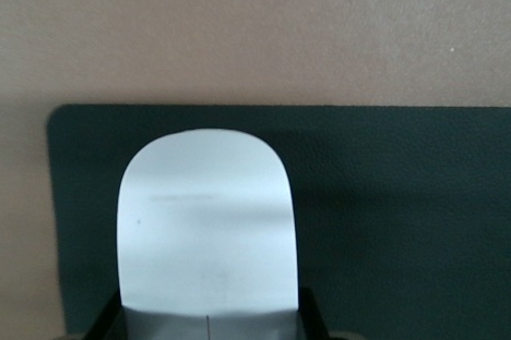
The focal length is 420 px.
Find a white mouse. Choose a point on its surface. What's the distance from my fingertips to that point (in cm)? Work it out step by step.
Where the fingertips would meet: at (214, 307), depth ≈ 16.4 cm
White mouse: at (205, 252), depth ≈ 14.1 cm
Ahead = object depth - fingertip depth = 14.1 - 16.4 = -2.3 cm
Right of the fingertips ≈ -0.2 cm
Down from the fingertips ≈ -2.7 cm
Total distance = √(ahead² + right² + down²) = √((-2.3)² + (-0.2)² + (-2.7)²) = 3.6 cm
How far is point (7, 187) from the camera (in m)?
0.187
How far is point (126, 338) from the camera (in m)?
0.144
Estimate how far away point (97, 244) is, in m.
0.188
